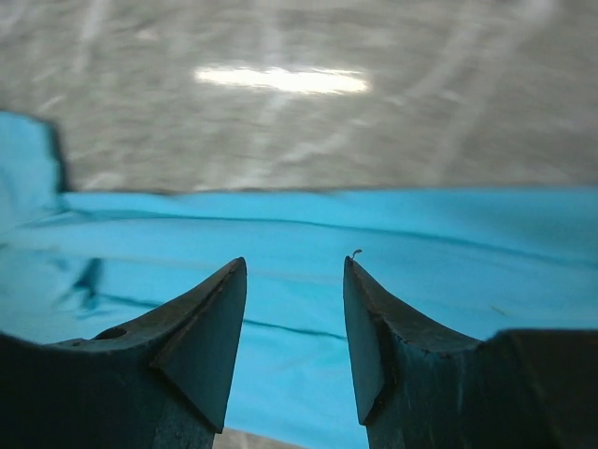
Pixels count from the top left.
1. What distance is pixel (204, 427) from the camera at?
9.1cm
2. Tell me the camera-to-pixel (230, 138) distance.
24.8cm
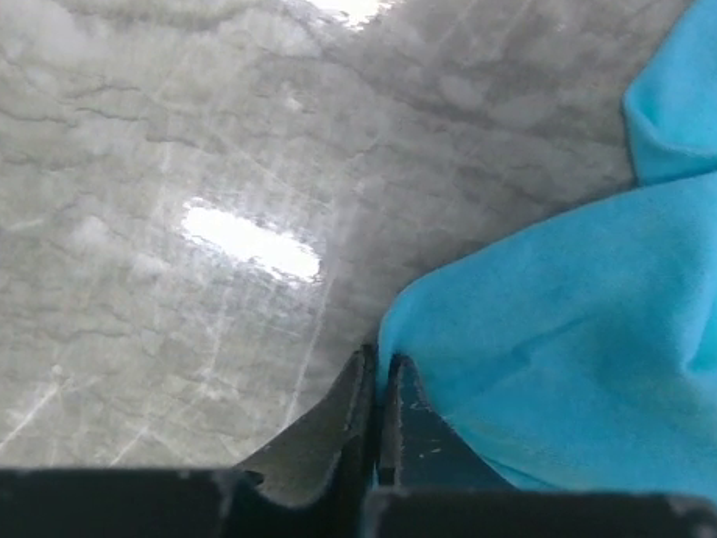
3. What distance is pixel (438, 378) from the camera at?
14.8cm
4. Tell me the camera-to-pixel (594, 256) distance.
13.4cm
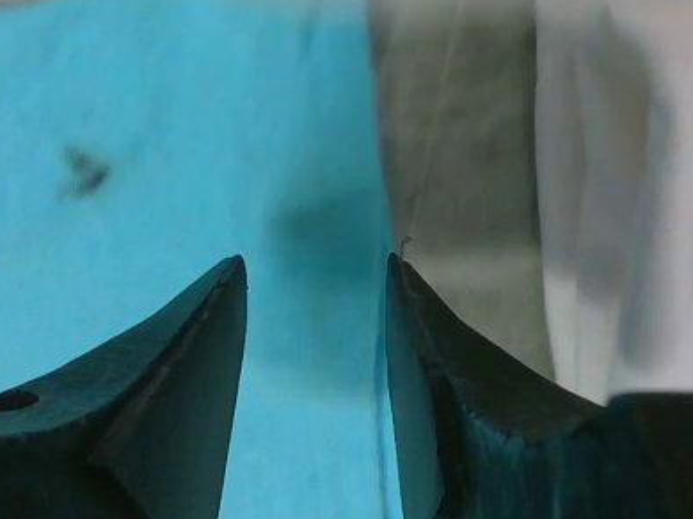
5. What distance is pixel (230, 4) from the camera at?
14.0cm
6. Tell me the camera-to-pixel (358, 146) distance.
15.5cm
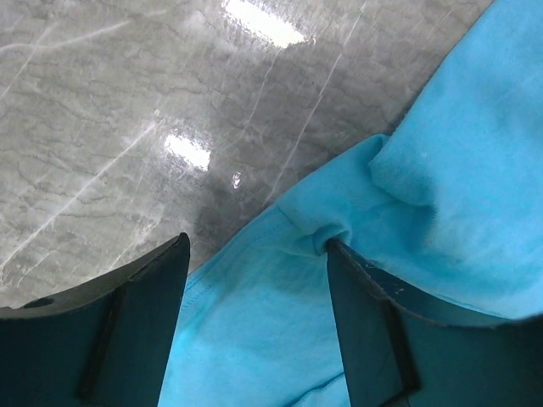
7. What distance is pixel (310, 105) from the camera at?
13.7cm
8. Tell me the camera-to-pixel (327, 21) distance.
12.5cm
